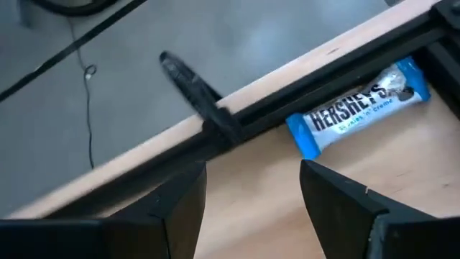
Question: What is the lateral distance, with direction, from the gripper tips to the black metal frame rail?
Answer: 109 mm to the right

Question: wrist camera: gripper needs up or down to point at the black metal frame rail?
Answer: Up

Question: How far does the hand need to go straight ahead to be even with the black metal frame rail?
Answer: Approx. 60 mm

